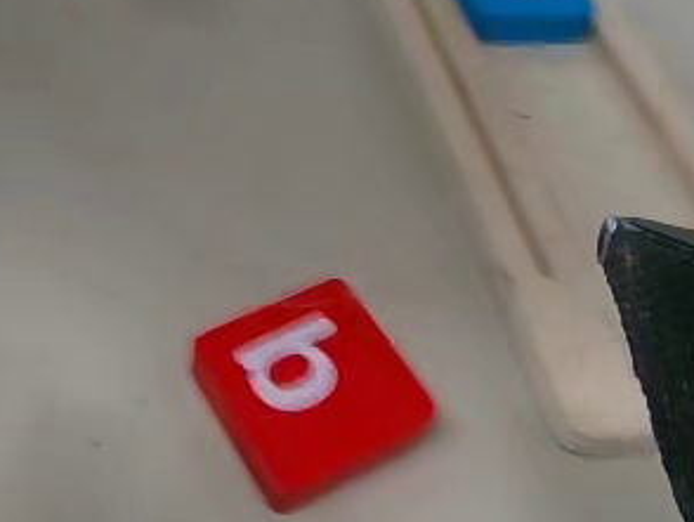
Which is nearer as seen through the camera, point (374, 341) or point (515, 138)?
point (374, 341)

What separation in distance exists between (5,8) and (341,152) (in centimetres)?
8.1

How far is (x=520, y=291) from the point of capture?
0.574 ft

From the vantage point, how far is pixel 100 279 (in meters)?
0.161

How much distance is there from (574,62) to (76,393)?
0.440 ft

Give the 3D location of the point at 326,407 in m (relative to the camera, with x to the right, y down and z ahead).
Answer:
(-0.003, 0.022, 0.148)

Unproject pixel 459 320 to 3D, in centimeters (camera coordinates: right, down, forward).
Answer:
(1.9, 1.0, 17.2)

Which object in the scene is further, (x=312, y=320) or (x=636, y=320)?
(x=312, y=320)

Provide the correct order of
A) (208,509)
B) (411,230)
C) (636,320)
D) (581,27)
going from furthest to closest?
(581,27) > (411,230) > (208,509) > (636,320)

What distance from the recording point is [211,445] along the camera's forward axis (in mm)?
149

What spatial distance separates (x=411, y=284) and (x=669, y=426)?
0.266 feet

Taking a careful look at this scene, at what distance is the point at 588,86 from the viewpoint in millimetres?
214

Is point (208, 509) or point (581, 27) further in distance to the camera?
point (581, 27)

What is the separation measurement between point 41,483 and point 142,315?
0.109 feet

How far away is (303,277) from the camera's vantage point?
6.74 inches

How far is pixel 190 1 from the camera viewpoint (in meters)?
0.208

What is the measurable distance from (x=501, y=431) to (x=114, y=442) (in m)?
0.062

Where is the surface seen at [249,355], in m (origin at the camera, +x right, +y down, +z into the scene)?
(-0.016, 0.015, 0.150)

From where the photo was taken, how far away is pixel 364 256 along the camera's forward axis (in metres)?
0.176

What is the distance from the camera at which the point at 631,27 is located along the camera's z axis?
23.2cm

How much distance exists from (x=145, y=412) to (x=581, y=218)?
0.092 meters

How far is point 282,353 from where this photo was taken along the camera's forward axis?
152 mm

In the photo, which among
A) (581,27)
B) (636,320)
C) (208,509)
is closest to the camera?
(636,320)
